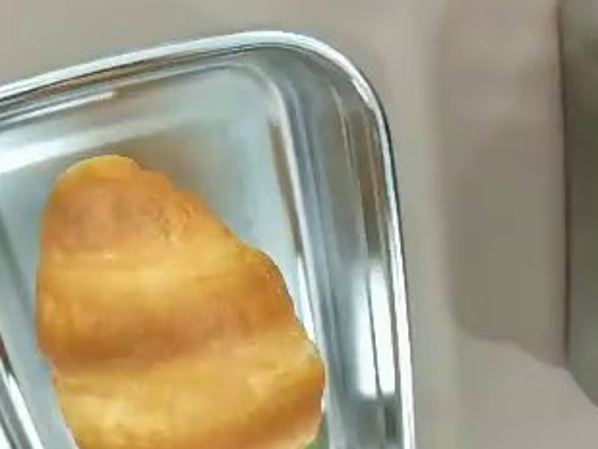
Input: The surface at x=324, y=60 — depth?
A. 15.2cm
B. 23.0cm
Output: A. 15.2cm
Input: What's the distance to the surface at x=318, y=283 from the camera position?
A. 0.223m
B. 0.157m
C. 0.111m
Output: A. 0.223m
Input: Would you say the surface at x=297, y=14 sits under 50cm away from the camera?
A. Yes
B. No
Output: A. Yes
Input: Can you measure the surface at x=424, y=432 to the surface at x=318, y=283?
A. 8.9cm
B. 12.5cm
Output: A. 8.9cm
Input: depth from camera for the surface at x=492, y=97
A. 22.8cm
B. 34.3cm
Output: A. 22.8cm
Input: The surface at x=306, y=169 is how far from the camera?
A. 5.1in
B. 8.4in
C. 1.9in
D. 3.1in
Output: B. 8.4in
